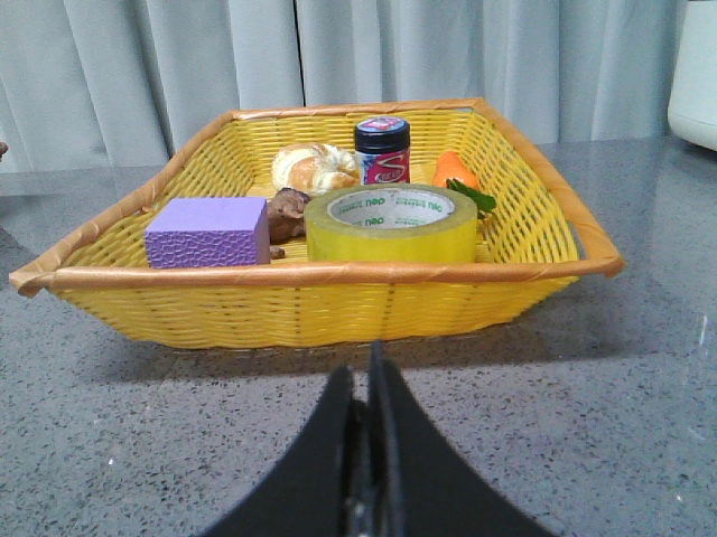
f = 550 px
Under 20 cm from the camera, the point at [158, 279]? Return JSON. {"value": false}
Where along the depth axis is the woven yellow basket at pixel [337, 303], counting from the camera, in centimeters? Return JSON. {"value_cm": 27.6}
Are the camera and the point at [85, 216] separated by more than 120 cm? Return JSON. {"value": false}
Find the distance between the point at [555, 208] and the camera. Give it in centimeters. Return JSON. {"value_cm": 32.5}
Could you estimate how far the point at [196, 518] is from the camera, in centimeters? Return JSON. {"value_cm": 20.9}
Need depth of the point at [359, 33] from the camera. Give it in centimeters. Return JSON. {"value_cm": 69.7}
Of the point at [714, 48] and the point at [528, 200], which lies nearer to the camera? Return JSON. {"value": "point at [528, 200]"}
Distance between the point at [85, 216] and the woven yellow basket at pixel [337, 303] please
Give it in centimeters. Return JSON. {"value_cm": 41.0}
